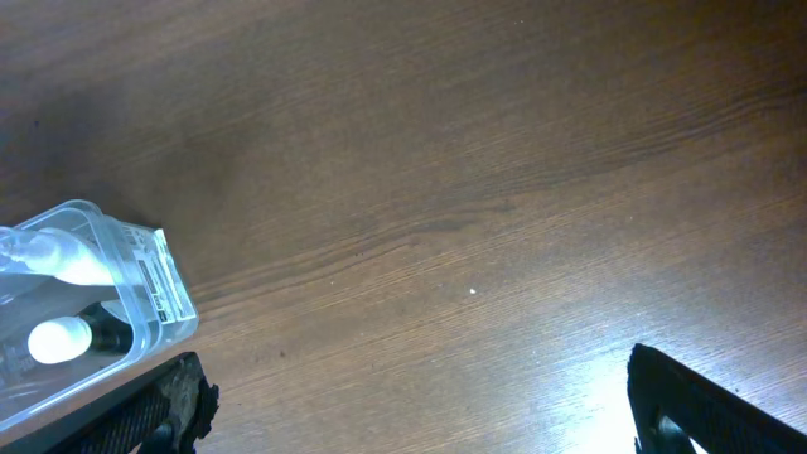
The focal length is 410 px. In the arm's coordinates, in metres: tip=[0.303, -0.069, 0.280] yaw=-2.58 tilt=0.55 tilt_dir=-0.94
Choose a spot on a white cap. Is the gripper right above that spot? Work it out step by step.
White cap: pixel (59, 338)
Going straight down, the gripper lands at: (415, 301)
Gap right in the picture: about -0.245 m
Gap up in the picture: about -0.021 m
Picture right, in the arm's axes = (cos(yaw), sin(yaw)) = (cos(-2.58), sin(-2.58)) = (-0.846, -0.533)
Picture up, in the arm's axes = (-sin(yaw), cos(yaw)) = (0.533, -0.846)
Move = gap right * picture right + gap up * picture up = -0.245 * (-0.846, -0.533) + (-0.021) * (0.533, -0.846) = (0.196, 0.148) m
Target = tip + move = (0.303, -0.069) + (0.196, 0.148) = (0.499, 0.079) m
Length of the move = sqrt(0.196^2 + 0.148^2) = 0.246 m
Lined up (within 0.02 m)? 0.246 >= 0.02, so no
